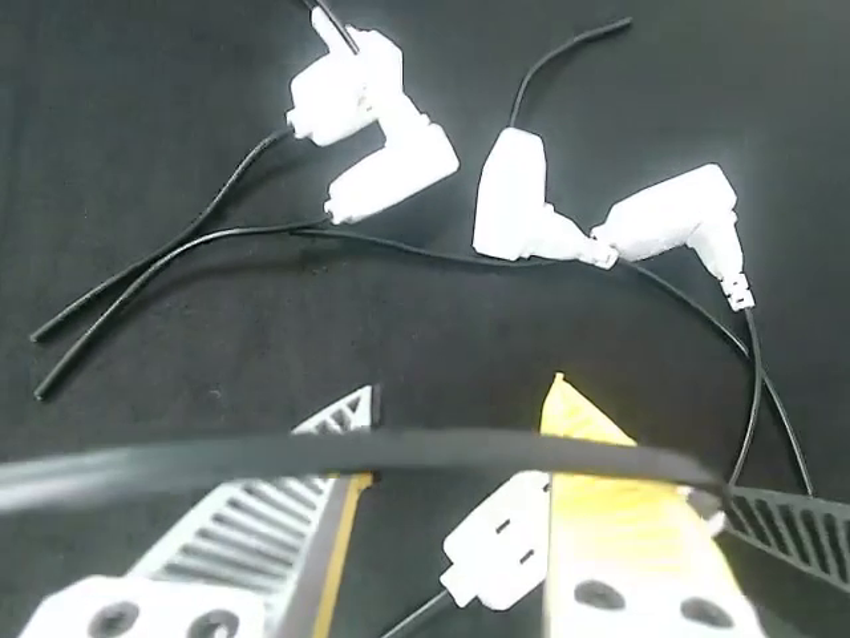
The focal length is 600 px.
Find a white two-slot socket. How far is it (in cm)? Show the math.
Pixel: (498, 550)
Endpoints: (491, 607), (500, 486)
Size in the image = sqrt((500 - 491)^2 + (607 - 486)^2) = 121 px
Real size: about 3.8 cm
Distance from the camera = focal length * real size / size in the image = 600 * 3.8 / 121 = 18.8 cm
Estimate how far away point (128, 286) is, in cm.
23.1
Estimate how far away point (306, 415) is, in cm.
22.2
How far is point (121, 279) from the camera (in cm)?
23.1
